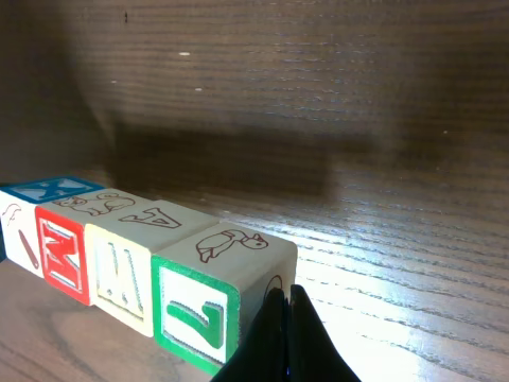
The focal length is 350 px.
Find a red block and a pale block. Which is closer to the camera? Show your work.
Red block: at (59, 229), depth ≈ 11.3 cm
Pale block: at (217, 271), depth ≈ 8.6 cm
Depths: 8.6 < 11.3
Closer: pale block
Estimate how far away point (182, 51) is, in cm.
15.9
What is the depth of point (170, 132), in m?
0.167
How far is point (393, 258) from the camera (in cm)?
14.1
